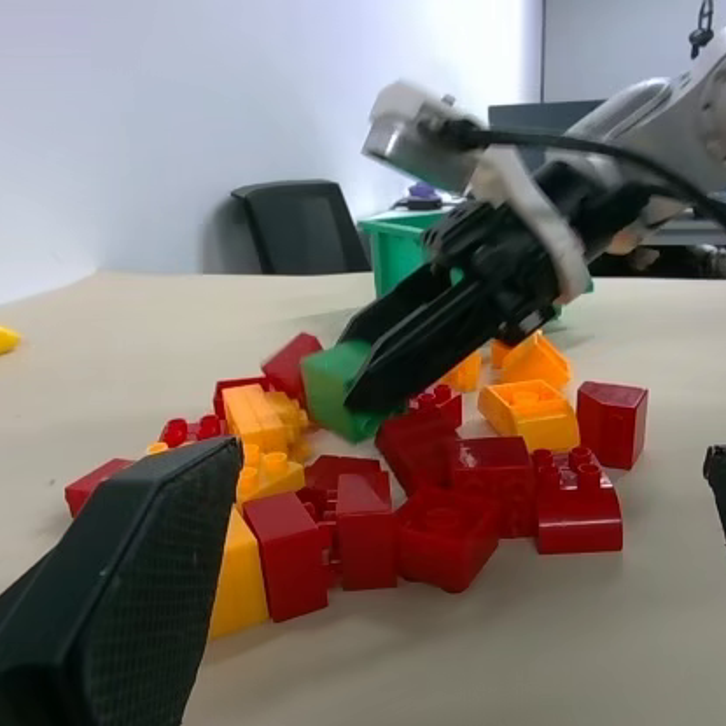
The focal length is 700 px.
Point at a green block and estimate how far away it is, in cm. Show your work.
Pixel: (331, 368)
Endpoints: (332, 347), (353, 441)
Size in the image = √((353 − 332)² + (441 − 347)²) = 96 px
True size ≈ 4.2 cm
Distance from the camera = focal length × true size ÷ size in the image = 700 × 4.2 ÷ 96 = 30.6 cm
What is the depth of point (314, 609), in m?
0.24
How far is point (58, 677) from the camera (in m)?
0.06
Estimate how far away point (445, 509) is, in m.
0.26
